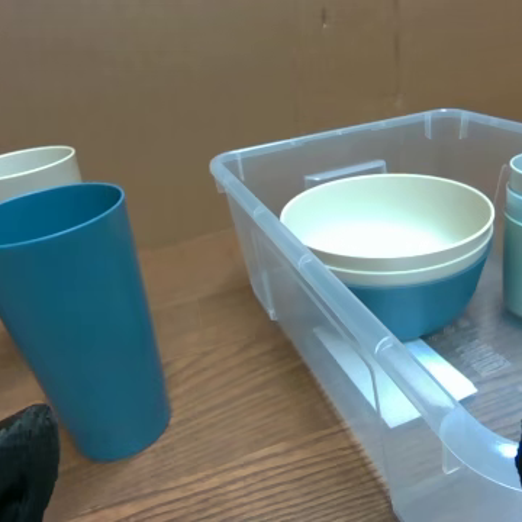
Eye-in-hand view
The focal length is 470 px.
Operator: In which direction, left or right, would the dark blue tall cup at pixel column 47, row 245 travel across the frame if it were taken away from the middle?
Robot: left
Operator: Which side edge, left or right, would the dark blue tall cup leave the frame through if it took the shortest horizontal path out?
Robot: left
